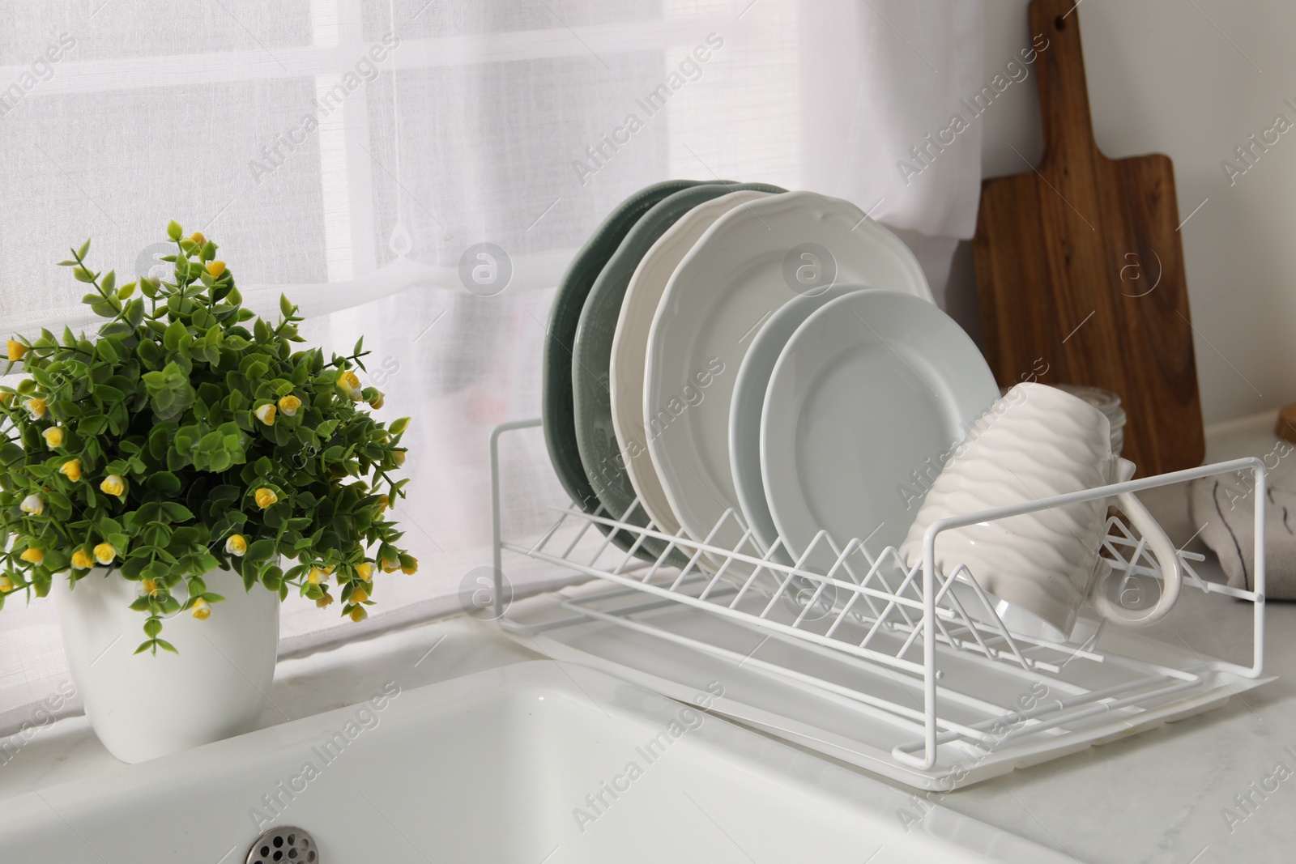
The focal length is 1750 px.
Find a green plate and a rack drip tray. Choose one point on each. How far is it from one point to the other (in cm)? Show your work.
Green plate: pixel (600, 356), depth: about 109.2 cm
Rack drip tray: pixel (885, 695), depth: about 99.9 cm
Gap across the image: about 25.7 cm
Depth gap = 109.2 - 99.9 = 9.3 cm
Distance = sqrt(gap across the image^2 + depth gap^2) = sqrt(25.7^2 + 9.3^2) = 27.3 cm
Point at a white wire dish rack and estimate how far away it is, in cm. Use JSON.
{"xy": [878, 640], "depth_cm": 109.6}
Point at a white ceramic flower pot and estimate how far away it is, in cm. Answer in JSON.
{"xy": [168, 679], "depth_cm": 92.3}
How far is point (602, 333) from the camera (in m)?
1.089
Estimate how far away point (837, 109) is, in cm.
132.8
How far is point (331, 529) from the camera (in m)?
0.949
